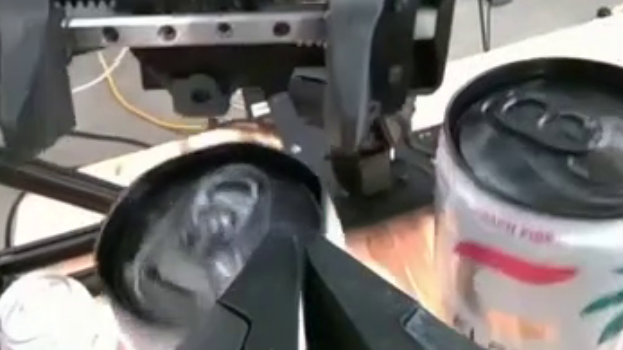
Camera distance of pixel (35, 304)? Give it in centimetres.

36.8 cm

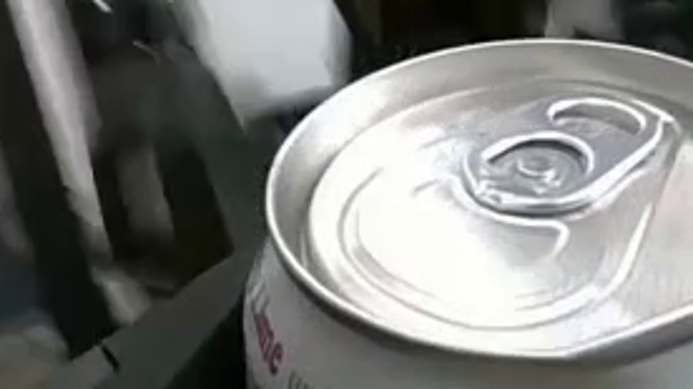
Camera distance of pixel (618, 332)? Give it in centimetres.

6.4 cm

